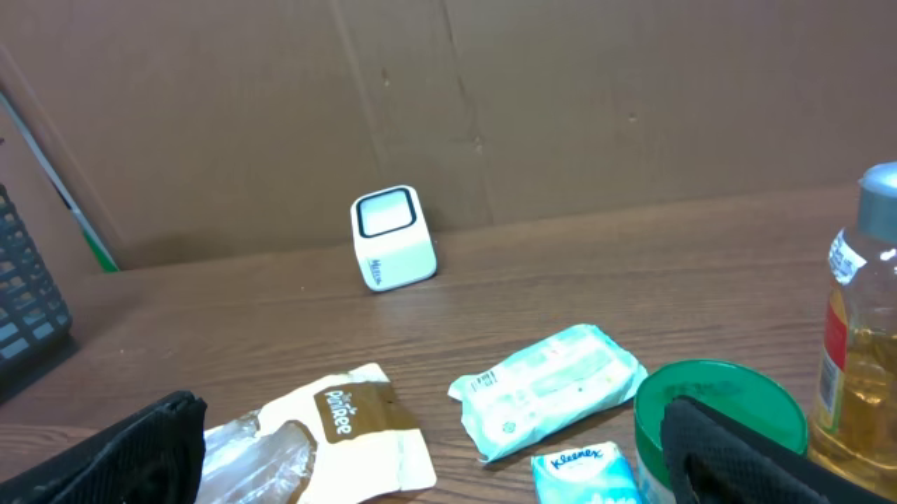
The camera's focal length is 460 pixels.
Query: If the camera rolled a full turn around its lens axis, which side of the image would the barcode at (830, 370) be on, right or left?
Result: Right
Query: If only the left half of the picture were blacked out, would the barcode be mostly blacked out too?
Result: No
